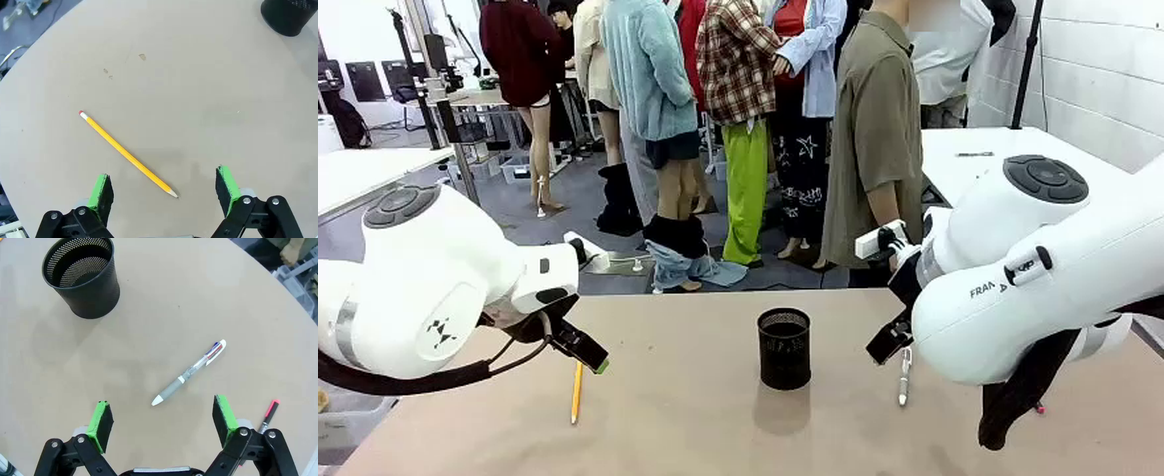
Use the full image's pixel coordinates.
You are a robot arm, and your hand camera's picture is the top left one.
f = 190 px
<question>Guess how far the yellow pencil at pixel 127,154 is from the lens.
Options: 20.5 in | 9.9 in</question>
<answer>9.9 in</answer>
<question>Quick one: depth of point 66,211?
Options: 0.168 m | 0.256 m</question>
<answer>0.256 m</answer>
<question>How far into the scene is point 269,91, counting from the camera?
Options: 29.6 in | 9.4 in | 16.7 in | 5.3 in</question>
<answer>9.4 in</answer>
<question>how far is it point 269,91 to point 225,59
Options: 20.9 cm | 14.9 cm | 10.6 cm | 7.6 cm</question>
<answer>7.6 cm</answer>
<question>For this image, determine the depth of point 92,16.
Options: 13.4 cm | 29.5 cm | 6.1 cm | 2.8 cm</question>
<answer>29.5 cm</answer>
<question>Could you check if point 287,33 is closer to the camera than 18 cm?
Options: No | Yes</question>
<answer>No</answer>
